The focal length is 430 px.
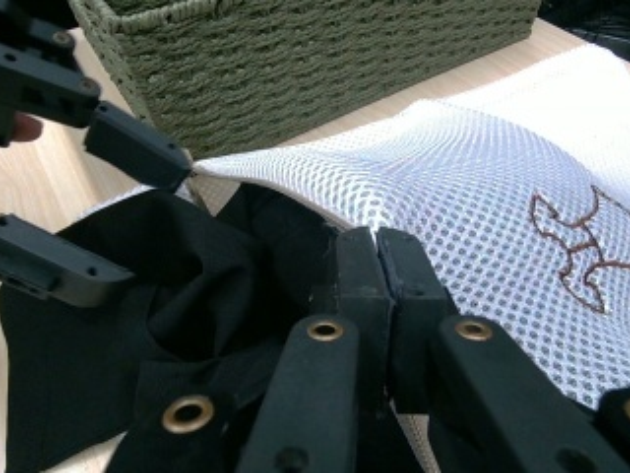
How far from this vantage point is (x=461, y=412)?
6.1 centimetres

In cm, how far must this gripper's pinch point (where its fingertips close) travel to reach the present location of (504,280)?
7.6

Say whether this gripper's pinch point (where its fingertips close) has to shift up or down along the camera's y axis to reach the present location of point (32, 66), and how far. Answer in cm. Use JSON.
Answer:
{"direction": "up", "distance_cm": 6.8}

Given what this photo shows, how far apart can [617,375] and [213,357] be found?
0.16 metres

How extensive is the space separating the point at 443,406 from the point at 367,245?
0.134 feet

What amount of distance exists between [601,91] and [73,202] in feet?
1.39

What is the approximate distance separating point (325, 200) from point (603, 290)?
132 mm

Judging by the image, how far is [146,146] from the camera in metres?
0.20

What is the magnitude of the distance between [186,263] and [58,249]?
0.05 meters

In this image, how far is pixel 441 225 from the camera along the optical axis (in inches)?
6.48

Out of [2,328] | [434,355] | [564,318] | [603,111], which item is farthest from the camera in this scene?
[603,111]

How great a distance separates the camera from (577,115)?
336 millimetres

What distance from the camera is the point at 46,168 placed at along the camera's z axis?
1.095ft

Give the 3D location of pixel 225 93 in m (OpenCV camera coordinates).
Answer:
(-0.057, -0.092, 0.279)

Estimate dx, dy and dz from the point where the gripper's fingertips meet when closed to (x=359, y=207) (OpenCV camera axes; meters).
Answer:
(0.001, -0.017, 0.040)

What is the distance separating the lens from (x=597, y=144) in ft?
1.04

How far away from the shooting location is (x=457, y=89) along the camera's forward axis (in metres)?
0.37

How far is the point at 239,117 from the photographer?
0.30 metres

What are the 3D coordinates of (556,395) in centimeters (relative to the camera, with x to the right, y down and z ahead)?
(3.2, 2.1, 5.5)

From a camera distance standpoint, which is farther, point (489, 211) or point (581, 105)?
point (581, 105)

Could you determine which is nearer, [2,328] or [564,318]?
[564,318]

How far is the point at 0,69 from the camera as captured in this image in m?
0.15

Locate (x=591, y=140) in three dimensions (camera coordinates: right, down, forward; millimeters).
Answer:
(214, -74, 319)

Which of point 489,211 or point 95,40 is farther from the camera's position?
point 95,40

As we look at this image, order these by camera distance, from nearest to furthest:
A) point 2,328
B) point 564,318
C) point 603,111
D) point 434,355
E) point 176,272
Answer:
point 434,355
point 564,318
point 176,272
point 2,328
point 603,111

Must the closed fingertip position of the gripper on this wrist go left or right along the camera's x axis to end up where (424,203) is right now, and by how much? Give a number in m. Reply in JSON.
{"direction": "right", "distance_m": 0.029}

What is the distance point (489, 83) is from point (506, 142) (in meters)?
0.17
